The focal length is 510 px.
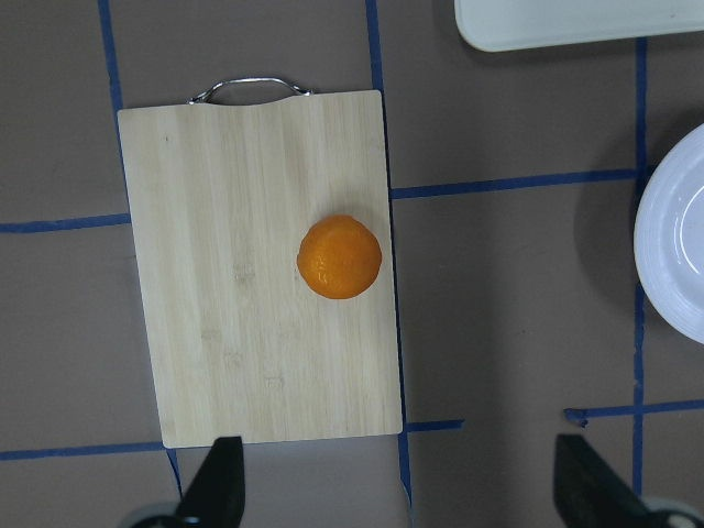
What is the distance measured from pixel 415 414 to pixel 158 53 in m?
0.42

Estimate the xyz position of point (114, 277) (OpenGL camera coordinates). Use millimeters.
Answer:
(-234, -11, -497)

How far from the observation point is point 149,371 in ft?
1.68

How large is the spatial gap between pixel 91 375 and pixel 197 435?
12.2 centimetres

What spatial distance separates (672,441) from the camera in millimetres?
525

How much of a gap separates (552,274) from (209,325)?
33.7 centimetres

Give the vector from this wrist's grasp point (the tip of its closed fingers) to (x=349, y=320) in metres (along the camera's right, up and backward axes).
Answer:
(-0.018, 0.004, -0.336)

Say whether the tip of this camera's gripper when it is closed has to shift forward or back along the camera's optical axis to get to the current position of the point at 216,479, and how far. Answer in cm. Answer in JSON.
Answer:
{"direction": "back", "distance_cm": 3.8}

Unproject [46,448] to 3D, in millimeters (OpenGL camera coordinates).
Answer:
(-321, -190, -529)

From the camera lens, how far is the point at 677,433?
524 mm

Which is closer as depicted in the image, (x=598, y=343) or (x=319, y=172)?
(x=319, y=172)

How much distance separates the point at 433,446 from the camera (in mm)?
527

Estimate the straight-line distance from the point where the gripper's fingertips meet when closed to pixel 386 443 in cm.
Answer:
38.7

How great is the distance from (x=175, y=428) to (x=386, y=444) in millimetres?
215

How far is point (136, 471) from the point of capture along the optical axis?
0.53 m

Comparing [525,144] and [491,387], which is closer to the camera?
[525,144]

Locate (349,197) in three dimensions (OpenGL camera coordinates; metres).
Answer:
(-0.005, 0.064, -0.476)

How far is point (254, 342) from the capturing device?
50.0 centimetres

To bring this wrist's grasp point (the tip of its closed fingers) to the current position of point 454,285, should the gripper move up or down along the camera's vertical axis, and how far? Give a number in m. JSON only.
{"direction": "up", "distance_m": 0.039}

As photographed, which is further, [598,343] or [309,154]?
[598,343]

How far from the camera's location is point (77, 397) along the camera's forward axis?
518mm

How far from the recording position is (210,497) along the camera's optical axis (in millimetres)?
116

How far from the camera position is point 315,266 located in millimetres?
417

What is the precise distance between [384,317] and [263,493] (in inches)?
9.06

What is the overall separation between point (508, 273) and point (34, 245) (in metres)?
0.46
